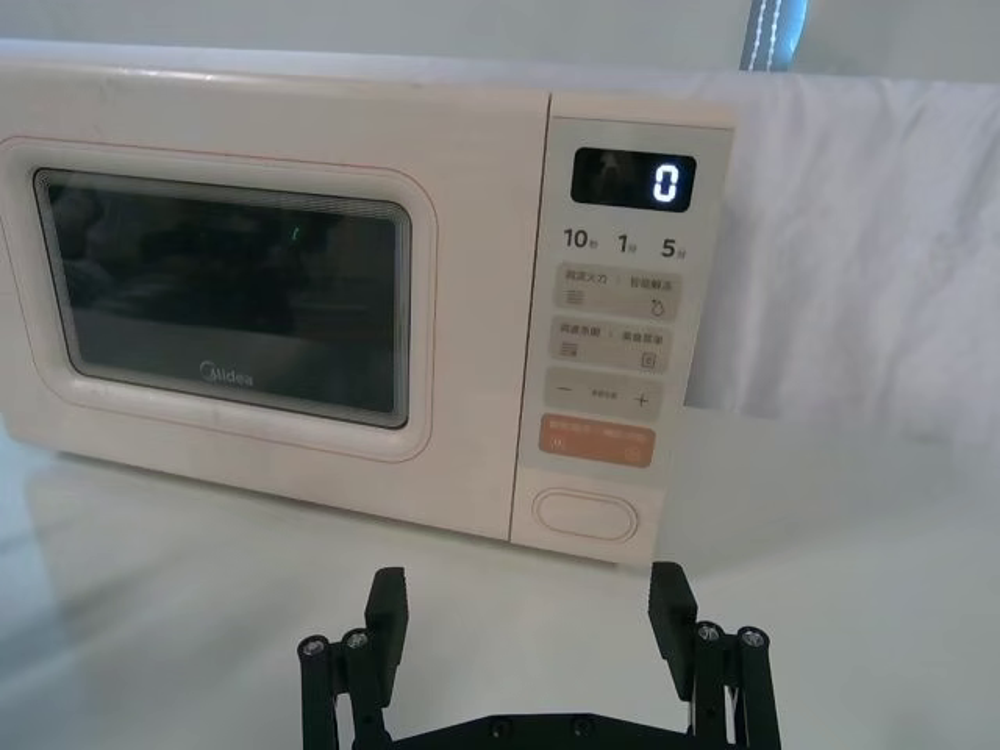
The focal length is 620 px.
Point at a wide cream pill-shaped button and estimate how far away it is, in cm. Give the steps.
Location: (586, 513)
Opposite edges: (534, 507), (636, 522)
Size in pixels = sqrt((636 - 534)^2 + (522 - 507)^2) = 103 px
True size: about 5.6 cm
Distance = focal length * true size / size in pixels = 620 * 5.6 / 103 = 33.7 cm
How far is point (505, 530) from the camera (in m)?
0.353
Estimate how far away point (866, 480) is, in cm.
47.9
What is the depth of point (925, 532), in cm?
42.0
